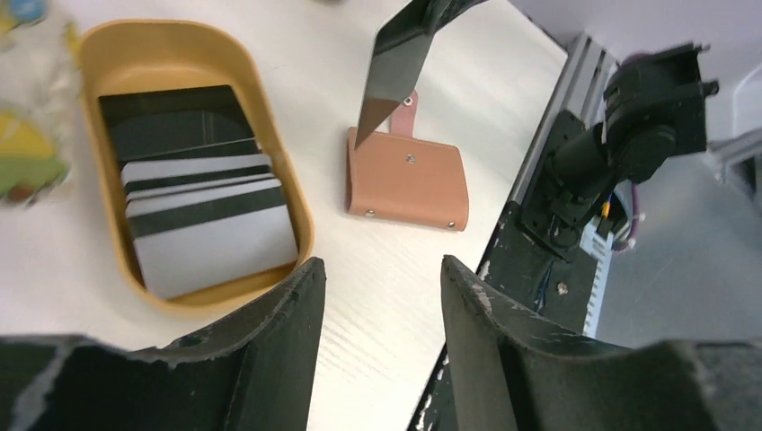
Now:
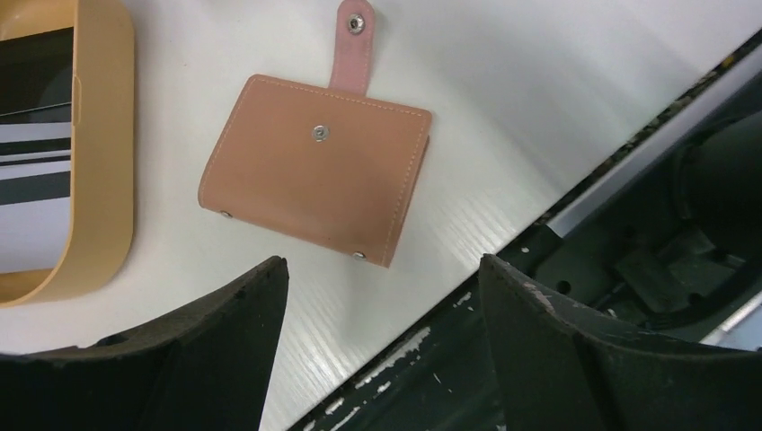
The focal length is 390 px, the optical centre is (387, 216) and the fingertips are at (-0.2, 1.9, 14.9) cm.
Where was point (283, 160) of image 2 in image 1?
[396, 175]
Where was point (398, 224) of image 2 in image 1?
[467, 204]
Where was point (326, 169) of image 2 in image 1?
[422, 178]
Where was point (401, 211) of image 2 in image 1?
[467, 196]
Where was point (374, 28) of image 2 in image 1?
[416, 104]
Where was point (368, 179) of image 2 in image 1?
[445, 182]
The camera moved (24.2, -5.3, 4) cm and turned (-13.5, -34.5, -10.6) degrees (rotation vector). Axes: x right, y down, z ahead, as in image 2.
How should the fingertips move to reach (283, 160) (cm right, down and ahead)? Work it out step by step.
In image 1: (396, 175)
Lens distortion: small
With the camera's turn undone = (396, 175) rotated by (13.5, 34.5, 10.6) degrees = (700, 82)
Shift in x = 700 - 283 = 417 px
Pixels from centre = 700 - 387 = 313 px
Depth = (focal length * move right - pixels from centre * move ahead) / shift = (390 * 24.2 - 313 * 4) / 417 = (9438 - 1252) / 417 = 8186 / 417 = 19.6 cm
Right of the camera = (x - centre x) * depth / focal length = (283 - 387) * 19.6 / 390 = -5.2 cm
Down from the camera = (y - centre y) * depth / focal length = (160 - 216) * 19.6 / 390 = -2.8 cm
From the fingertips = (right, down, depth) - fingertips = (-5.2, -2.8, 19.6) - (-0.2, 1.9, 14.9) = (-5.0, -4.7, 4.7) cm
Is that point where the fingertips would close? no
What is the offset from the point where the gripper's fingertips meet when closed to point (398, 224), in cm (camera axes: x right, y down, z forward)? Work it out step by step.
In image 1: (467, 204)
Lens distortion: small
With the camera's turn undone = (467, 204) rotated by (13.5, 34.5, 10.6) degrees = (816, 133)
Shift in x = 816 - 398 = 418 px
Pixels from centre = 816 - 387 = 429 px
Depth = (focal length * move right - pixels from centre * move ahead) / shift = (390 * 24.2 - 429 * 4) / 418 = (9438 - 1716) / 418 = 7722 / 418 = 18.5 cm
Right of the camera = (x - centre x) * depth / focal length = (398 - 387) * 18.5 / 390 = 0.5 cm
Down from the camera = (y - centre y) * depth / focal length = (224 - 216) * 18.5 / 390 = 0.4 cm
From the fingertips = (right, down, depth) - fingertips = (0.5, 0.4, 18.5) - (-0.2, 1.9, 14.9) = (0.7, -1.5, 3.6) cm
Is that point where the fingertips would close? no
